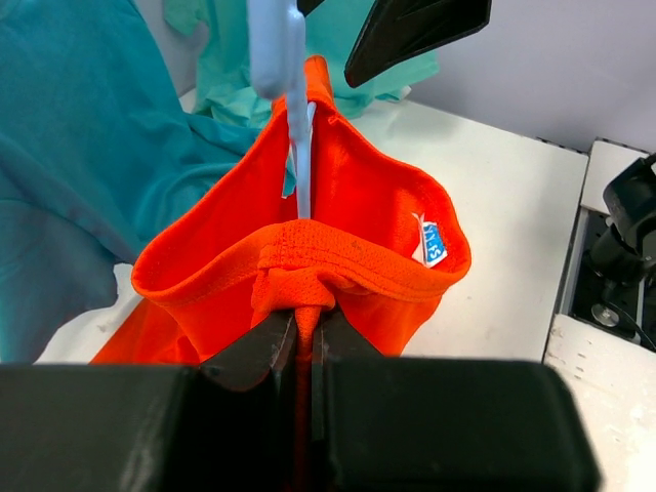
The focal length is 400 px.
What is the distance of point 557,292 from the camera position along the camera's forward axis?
0.49 m

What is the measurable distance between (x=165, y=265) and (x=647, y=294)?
0.56 metres

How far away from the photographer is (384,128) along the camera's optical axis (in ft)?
2.29

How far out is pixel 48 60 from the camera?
1.124ft

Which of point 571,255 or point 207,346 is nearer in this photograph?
point 207,346

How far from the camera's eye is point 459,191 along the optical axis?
1.969 feet

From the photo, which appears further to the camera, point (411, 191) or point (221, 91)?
point (221, 91)

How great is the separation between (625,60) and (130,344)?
30.96 inches

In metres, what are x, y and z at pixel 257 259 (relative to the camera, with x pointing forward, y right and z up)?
(0.129, -0.021, -0.002)

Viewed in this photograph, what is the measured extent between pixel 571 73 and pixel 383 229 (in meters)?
0.62

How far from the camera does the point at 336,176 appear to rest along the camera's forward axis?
8.31 inches

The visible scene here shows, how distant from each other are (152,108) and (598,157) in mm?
699

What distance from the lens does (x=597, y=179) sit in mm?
615

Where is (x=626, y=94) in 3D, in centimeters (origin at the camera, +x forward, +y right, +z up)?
(62.4, 47.8, 24.9)

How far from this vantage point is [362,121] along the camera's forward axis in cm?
70.9

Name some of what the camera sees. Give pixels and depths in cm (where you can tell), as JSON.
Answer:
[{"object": "white label", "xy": [432, 243], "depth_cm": 19.6}, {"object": "pale blue hanger", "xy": [297, 154]}]

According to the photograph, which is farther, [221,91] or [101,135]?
[221,91]

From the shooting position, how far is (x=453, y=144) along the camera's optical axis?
671 millimetres
